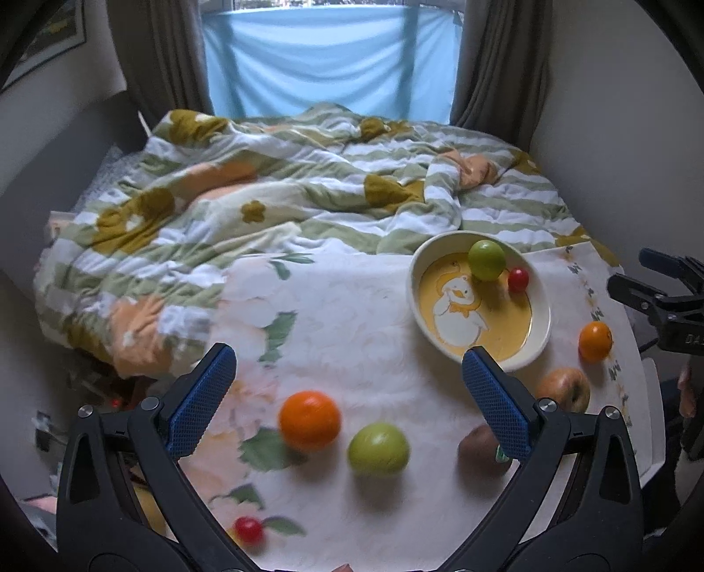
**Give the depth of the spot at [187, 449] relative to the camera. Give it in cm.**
About 6.0 cm from the camera.

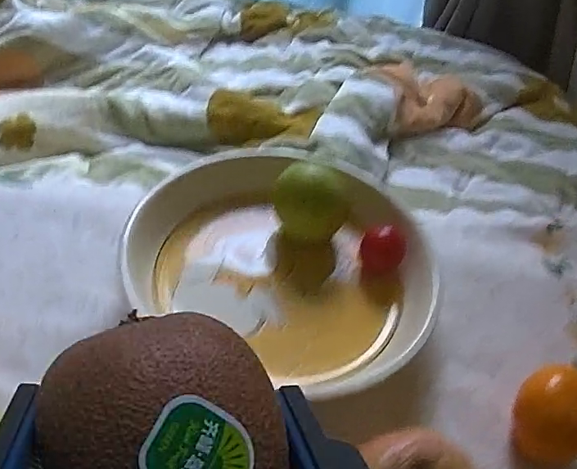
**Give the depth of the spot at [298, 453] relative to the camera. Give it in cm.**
About 9.2 cm from the camera.

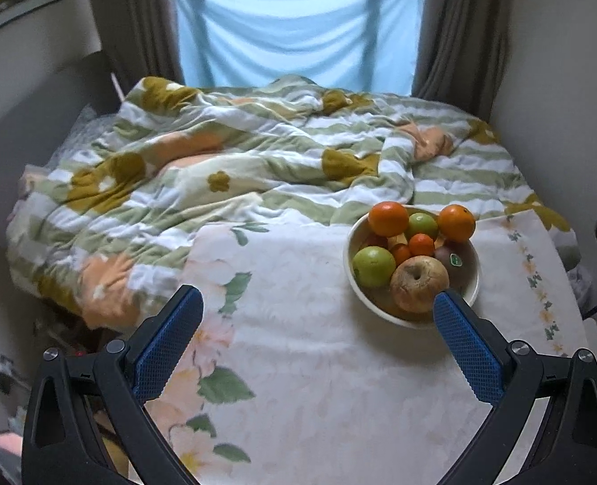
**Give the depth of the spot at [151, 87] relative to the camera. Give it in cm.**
About 84.4 cm from the camera.

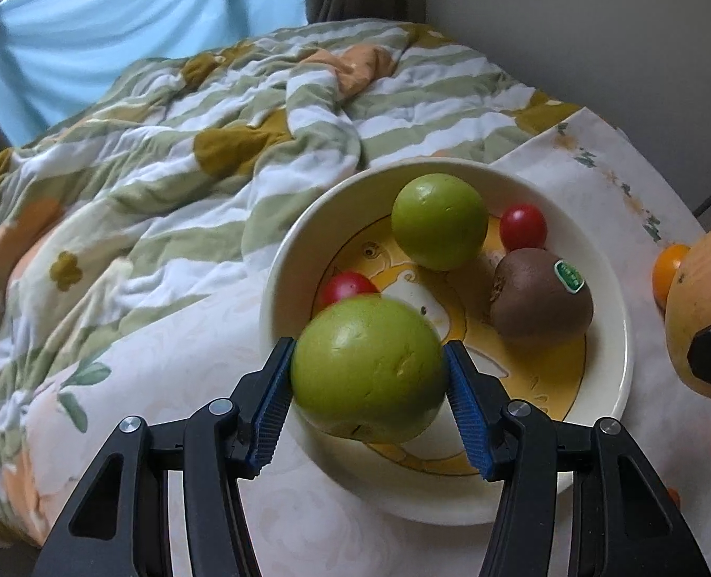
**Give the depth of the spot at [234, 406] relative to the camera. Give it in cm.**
About 7.7 cm from the camera.

